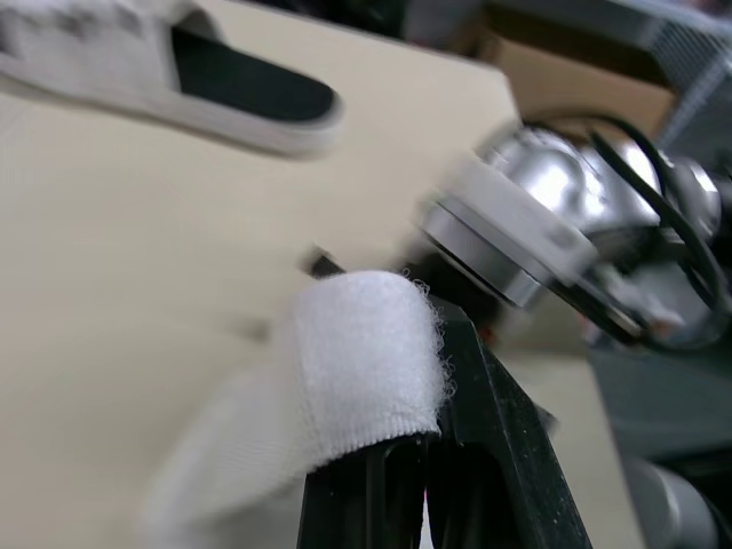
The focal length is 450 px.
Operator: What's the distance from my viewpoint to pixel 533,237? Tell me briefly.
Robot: Somewhere near 13.9 centimeters.
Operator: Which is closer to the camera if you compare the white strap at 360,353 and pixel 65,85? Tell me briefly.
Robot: It looks like the white strap at 360,353 is nearer.
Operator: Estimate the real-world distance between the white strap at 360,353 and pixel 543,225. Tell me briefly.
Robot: They're about 9.9 centimeters apart.
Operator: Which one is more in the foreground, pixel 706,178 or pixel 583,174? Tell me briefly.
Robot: pixel 583,174
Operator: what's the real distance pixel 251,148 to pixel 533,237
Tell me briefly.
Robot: 22.8 centimeters or so.
